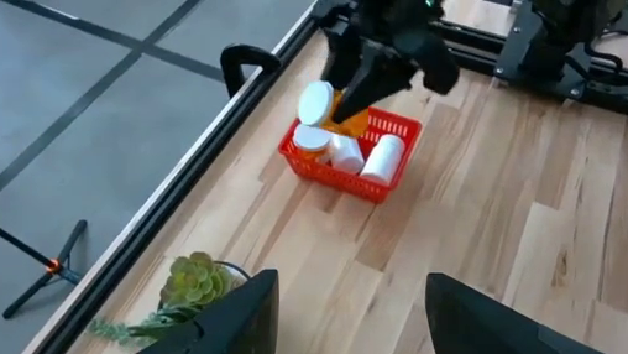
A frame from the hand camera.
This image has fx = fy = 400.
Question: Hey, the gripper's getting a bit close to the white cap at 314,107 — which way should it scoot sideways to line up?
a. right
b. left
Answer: b

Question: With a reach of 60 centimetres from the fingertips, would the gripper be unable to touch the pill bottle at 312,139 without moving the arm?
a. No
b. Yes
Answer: a

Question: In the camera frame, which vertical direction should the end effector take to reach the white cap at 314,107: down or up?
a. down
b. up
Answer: b

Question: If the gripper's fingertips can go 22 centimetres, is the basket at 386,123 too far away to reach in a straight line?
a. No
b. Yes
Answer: b

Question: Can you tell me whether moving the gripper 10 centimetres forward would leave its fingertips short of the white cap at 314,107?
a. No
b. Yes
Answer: b

